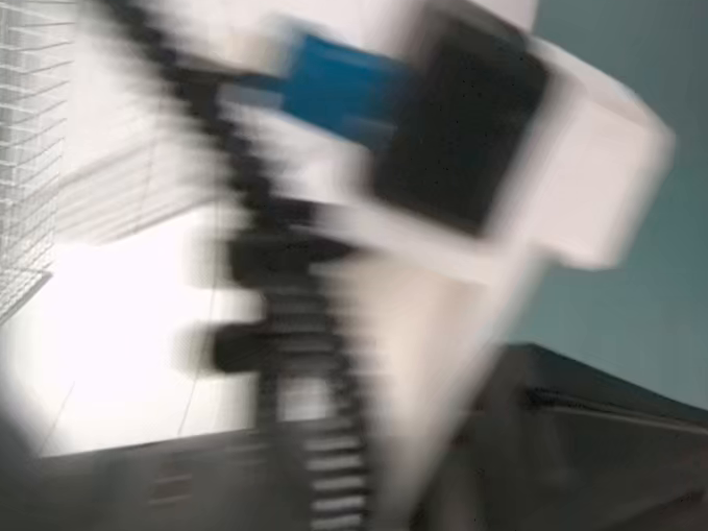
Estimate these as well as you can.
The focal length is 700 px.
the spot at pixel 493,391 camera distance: 5.7 inches
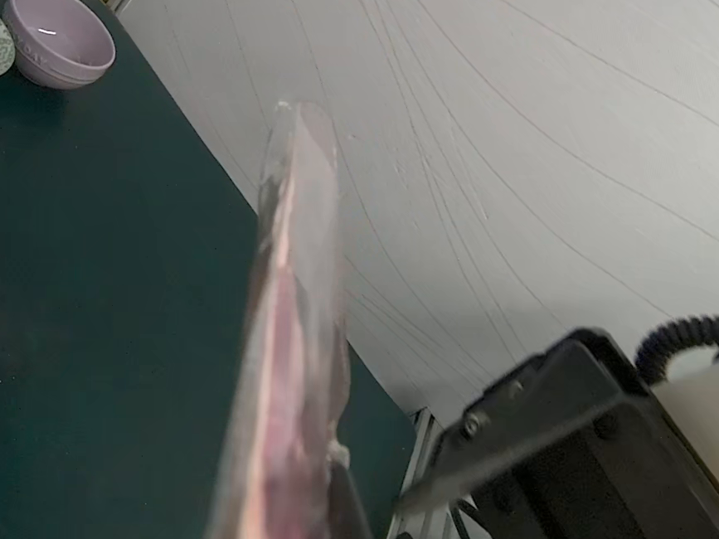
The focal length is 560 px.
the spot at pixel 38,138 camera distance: 19.6 inches
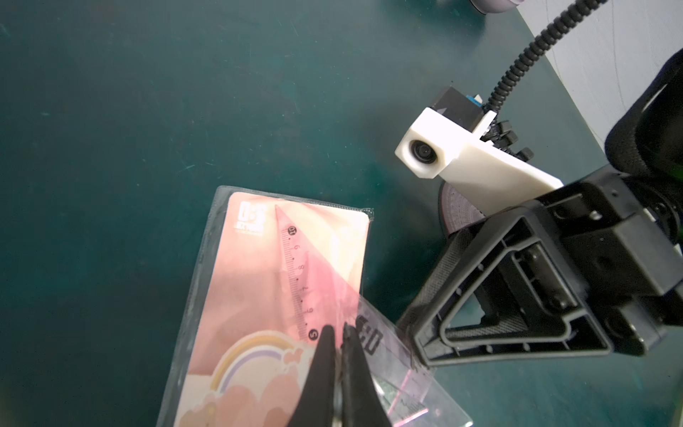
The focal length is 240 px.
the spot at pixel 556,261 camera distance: 4.3 inches
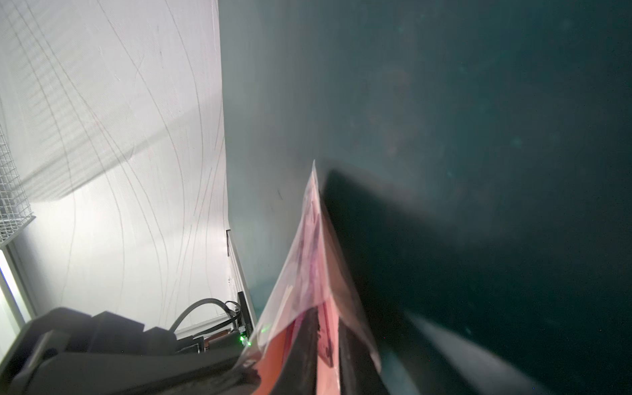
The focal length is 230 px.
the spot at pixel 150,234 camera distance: 22.8 inches
